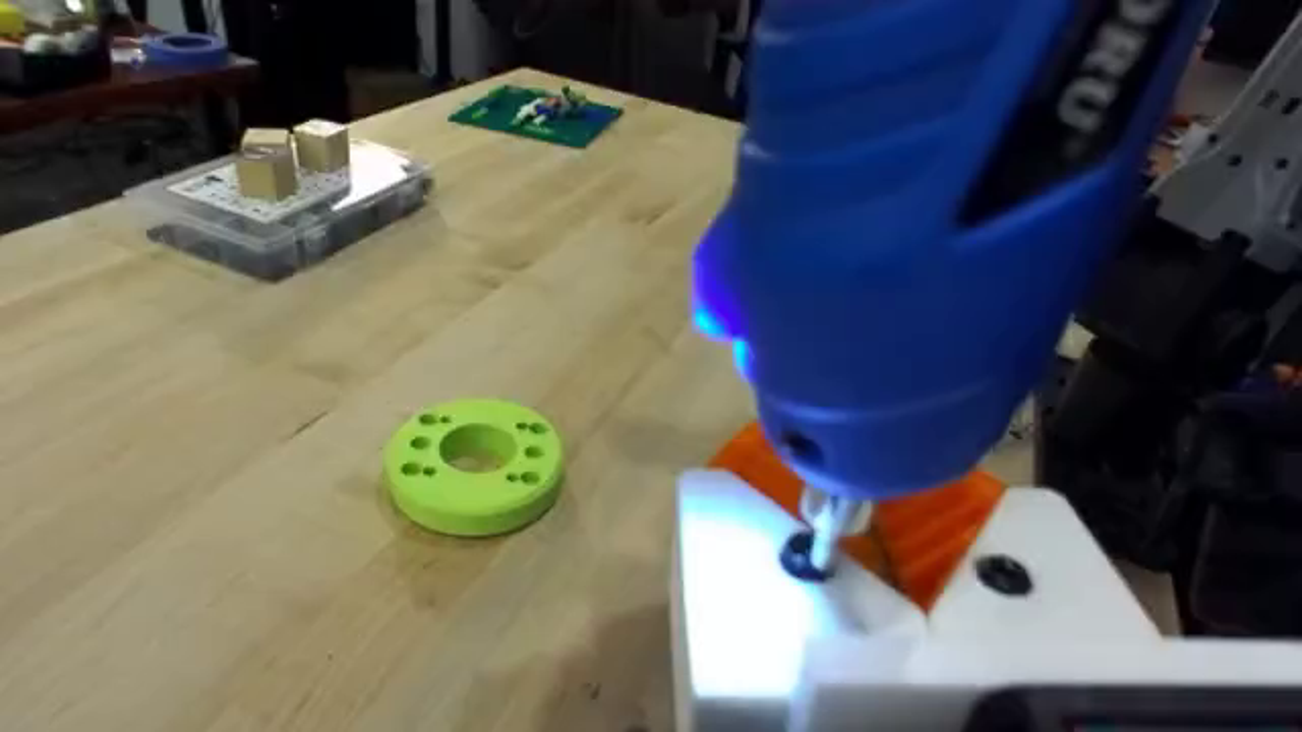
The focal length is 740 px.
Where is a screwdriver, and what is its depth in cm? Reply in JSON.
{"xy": [918, 224], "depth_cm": 9.8}
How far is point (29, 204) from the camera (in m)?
2.113
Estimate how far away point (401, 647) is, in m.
0.302
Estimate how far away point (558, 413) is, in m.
0.436
